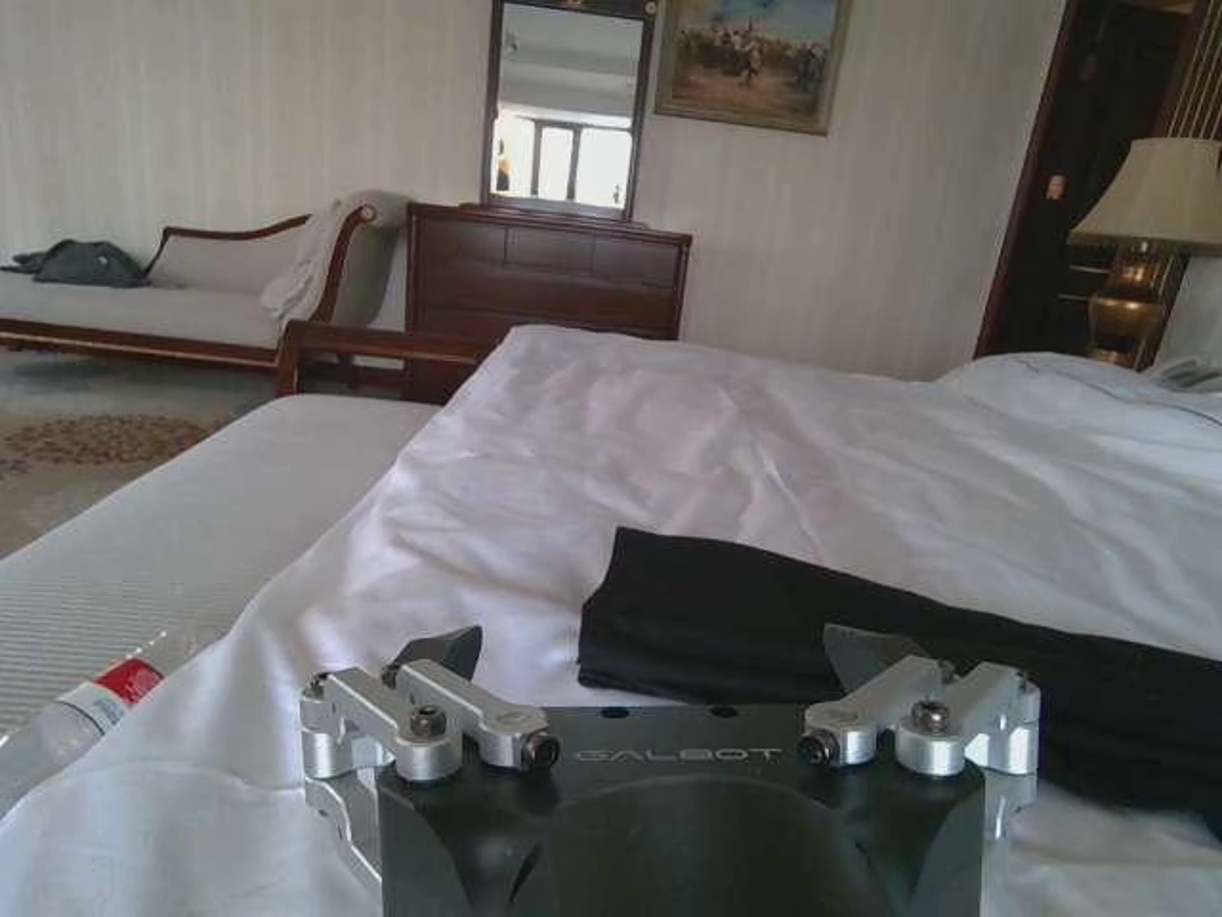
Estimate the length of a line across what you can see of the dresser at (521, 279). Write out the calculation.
Actual span ≈ 114.6 cm
Edges: (407, 267), (682, 296)
Span in pixels = sqrt((682 - 407)^2 + (296 - 267)^2) = 277 px
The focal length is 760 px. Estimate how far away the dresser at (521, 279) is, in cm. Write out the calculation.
Depth = focal length * actual span / span in pixels = 760 * 114.6 / 277 = 314.4 cm
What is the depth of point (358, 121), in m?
3.34
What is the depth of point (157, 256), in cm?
337.0
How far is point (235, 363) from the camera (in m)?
2.94
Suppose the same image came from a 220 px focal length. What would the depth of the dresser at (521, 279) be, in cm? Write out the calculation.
Depth = focal length * actual span / span in pixels = 220 * 114.6 / 277 = 91.0 cm
